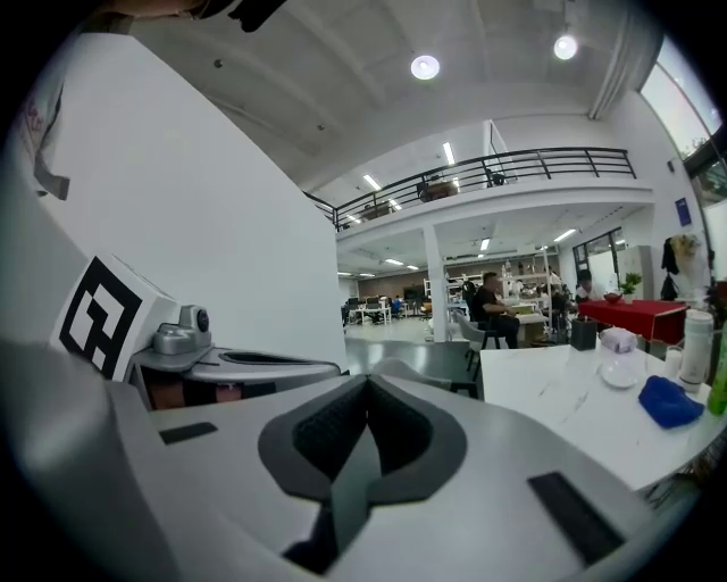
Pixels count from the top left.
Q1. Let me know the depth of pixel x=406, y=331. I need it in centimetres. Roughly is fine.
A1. 472 centimetres

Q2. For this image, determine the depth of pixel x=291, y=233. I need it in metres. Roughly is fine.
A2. 1.57 metres

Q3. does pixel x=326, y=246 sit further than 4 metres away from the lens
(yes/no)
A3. no

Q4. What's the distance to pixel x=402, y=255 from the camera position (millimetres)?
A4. 6136 millimetres

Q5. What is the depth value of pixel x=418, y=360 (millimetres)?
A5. 2428 millimetres

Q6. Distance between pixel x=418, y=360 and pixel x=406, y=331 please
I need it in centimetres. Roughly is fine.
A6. 232 centimetres

